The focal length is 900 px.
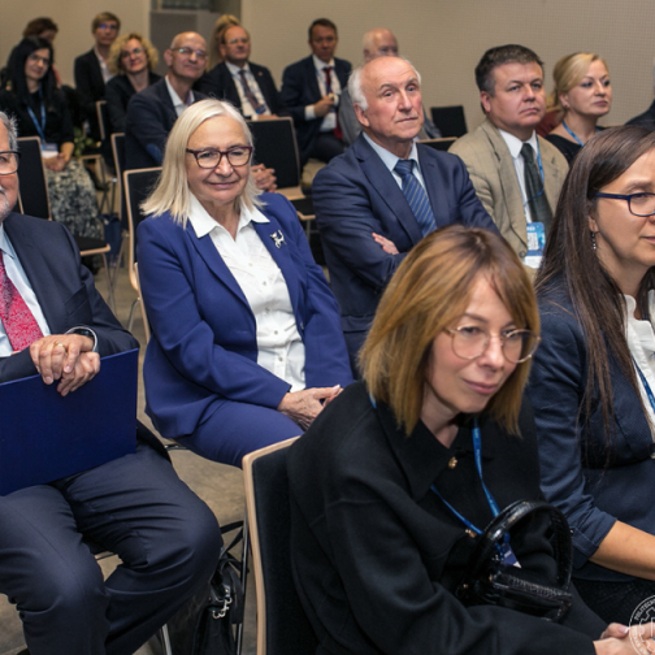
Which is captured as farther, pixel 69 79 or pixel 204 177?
pixel 69 79

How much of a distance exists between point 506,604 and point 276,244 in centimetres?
148

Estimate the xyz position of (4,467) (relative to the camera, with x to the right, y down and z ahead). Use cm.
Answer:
(-69, 30, 189)

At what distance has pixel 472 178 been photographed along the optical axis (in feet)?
11.8

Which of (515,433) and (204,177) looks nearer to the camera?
(515,433)

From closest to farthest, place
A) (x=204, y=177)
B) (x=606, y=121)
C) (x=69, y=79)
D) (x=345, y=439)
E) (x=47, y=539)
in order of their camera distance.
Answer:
(x=345, y=439)
(x=47, y=539)
(x=204, y=177)
(x=606, y=121)
(x=69, y=79)

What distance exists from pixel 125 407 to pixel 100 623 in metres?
0.48

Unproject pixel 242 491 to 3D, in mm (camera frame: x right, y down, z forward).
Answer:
(-304, 585, 3204)

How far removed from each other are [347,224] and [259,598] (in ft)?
5.95

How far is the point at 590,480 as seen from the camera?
1.94 meters

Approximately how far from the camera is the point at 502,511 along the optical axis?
1517mm

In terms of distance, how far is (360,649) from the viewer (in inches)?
56.6

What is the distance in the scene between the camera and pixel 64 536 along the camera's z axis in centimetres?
188

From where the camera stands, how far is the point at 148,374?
2.54m

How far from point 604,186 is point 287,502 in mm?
1030

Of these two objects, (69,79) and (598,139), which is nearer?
(598,139)

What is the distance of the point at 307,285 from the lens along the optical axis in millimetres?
2758

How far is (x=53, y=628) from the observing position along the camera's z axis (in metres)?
1.78

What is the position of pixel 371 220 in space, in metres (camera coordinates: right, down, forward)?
(0.15, -0.38, 3.18)

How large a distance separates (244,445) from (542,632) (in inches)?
41.4

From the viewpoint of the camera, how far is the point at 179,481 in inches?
84.9

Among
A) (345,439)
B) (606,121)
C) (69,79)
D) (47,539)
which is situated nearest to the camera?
(345,439)

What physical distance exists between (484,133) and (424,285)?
2428mm
